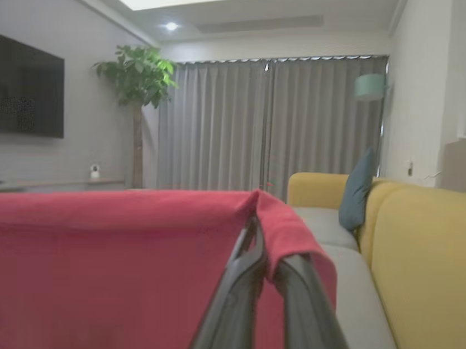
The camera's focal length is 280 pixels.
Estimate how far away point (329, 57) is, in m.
3.352
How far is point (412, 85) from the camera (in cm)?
202.5
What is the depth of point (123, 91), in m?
3.073
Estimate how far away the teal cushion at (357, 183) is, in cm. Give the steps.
Real size: about 46.2 cm
Endpoints: (348, 230), (363, 155)
Apparent size = sqrt((363 - 348)^2 + (230 - 155)^2) = 76 px
Depth = focal length * real size / apparent size = 280 * 46.2 / 76 = 170.2 cm
